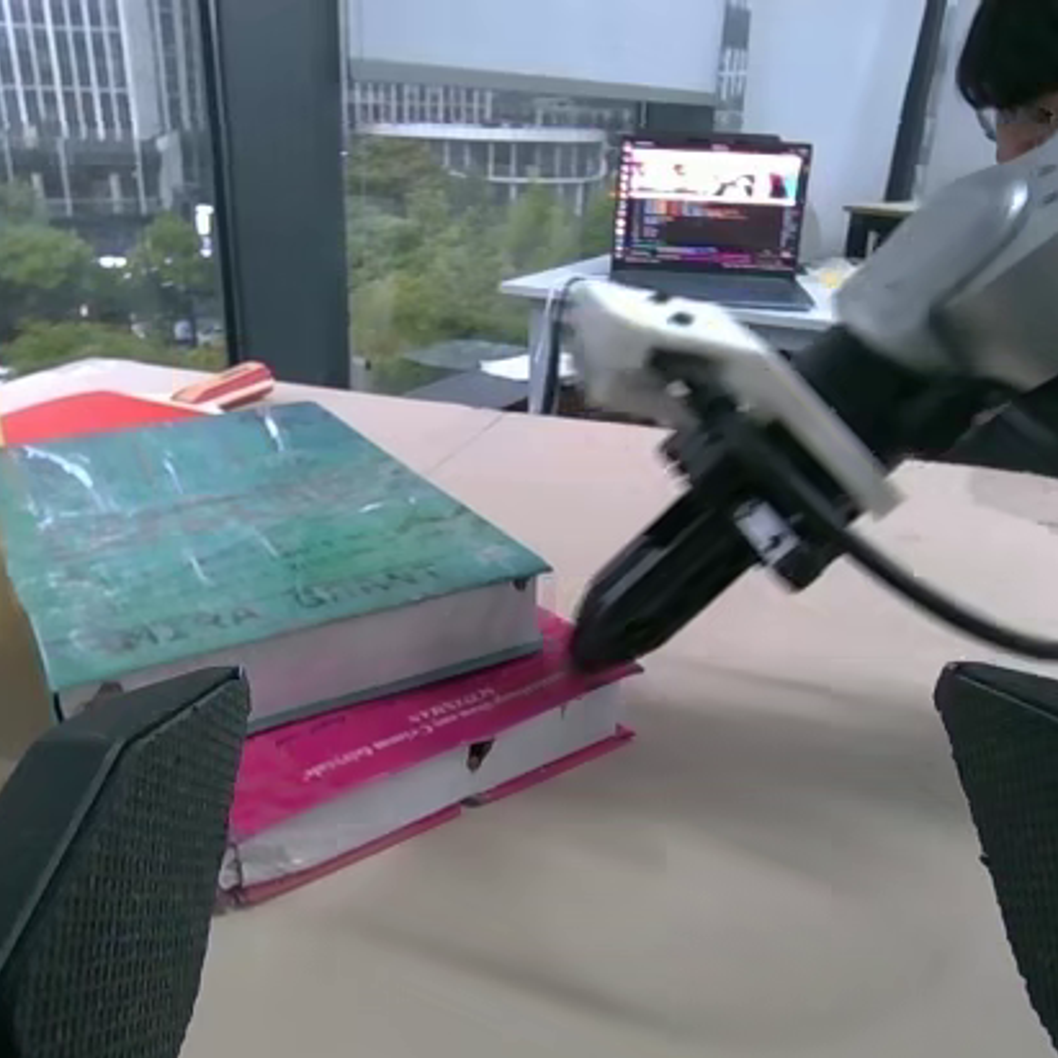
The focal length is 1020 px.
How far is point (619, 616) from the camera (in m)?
0.345
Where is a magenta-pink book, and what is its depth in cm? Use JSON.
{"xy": [299, 765], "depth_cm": 29.6}
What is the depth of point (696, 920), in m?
0.281
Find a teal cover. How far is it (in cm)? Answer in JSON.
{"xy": [160, 547], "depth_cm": 37.5}
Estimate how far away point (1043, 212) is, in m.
0.274
